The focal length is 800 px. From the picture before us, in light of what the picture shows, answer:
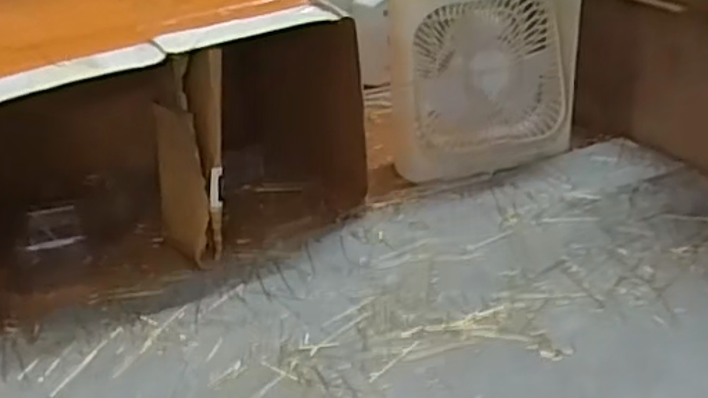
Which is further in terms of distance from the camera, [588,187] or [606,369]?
[588,187]

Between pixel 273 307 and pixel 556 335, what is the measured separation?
219mm

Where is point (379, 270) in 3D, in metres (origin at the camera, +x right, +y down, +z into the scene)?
(0.022, 0.061, 0.680)

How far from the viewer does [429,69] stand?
33.85 inches

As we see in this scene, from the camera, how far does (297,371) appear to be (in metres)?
0.57

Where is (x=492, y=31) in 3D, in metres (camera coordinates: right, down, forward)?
(0.146, -0.177, 0.850)

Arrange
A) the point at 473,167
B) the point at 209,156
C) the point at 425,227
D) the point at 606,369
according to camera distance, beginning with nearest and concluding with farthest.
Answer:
the point at 606,369 < the point at 209,156 < the point at 425,227 < the point at 473,167

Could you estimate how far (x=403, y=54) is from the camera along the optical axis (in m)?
0.80

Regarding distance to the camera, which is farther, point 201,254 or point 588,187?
point 588,187

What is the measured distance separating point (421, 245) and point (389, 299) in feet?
0.28

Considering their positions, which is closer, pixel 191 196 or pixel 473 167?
pixel 191 196

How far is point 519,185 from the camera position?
0.81 metres

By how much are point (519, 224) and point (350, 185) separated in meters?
0.16

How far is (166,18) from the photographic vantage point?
0.70 metres

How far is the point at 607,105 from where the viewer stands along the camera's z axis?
2.973ft

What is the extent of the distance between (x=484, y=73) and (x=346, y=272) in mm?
309

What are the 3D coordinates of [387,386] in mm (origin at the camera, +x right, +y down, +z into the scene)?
(23, 129, 551)

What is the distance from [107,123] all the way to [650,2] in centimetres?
57.5

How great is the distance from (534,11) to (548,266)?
0.989ft

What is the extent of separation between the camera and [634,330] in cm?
60.5

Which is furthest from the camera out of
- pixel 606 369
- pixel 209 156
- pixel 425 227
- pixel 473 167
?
pixel 473 167

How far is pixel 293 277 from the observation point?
680 mm

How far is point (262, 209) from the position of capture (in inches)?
30.84
